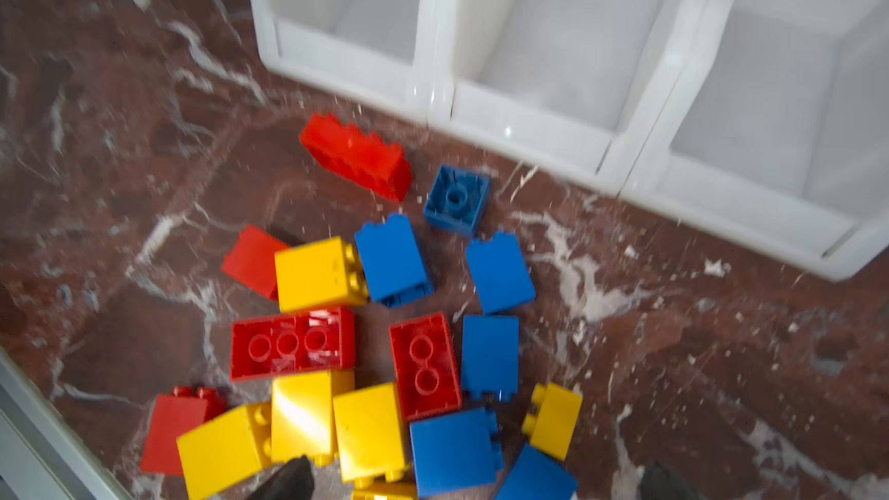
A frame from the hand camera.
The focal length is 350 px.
what correction lines the end effector up with the blue brick @ x=397, y=278? horizontal and vertical
(Unit: mm)
=> 39 mm to the left, 1 mm up.
Which direction, up or down in its own view, must the hand go to point right at the long red lego @ x=356, y=156?
=> Up.
Could you estimate how far the yellow brick @ x=226, y=448 is from the fingertips of the gripper? (Unit: mm)
=> Around 152 mm.
sideways move needed to align with the long red lego @ x=356, y=156? (Unit: mm)
=> 67 mm to the left.
